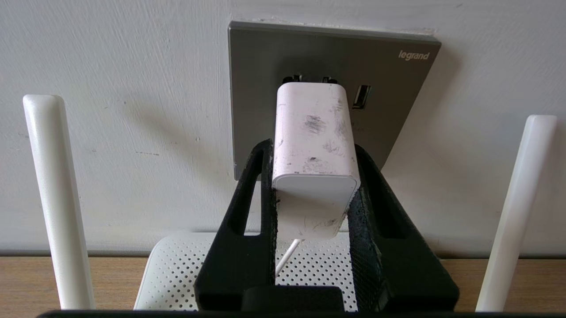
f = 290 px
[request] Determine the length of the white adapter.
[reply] 6.5 centimeters.
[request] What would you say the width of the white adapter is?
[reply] 2.9 centimeters.
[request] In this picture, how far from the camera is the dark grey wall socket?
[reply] 12.3 centimeters.
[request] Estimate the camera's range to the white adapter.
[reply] 9.8 centimeters.
